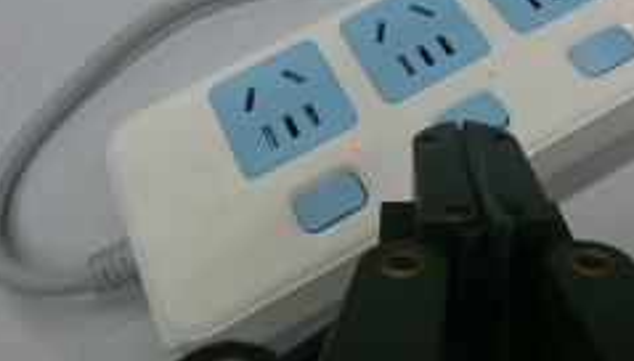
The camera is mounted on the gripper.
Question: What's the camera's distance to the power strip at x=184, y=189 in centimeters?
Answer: 16.1 cm.

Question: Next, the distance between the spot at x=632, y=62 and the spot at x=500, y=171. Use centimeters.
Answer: 8.2 cm.

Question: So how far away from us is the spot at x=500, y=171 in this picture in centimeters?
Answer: 8.9 cm.

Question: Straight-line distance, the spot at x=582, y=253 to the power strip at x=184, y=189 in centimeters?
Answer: 11.4 cm.

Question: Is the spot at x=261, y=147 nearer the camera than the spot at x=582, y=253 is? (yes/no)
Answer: No.

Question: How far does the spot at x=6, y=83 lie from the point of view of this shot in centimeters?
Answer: 23.5 cm.

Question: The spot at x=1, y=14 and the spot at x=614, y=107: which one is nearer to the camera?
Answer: The spot at x=614, y=107.

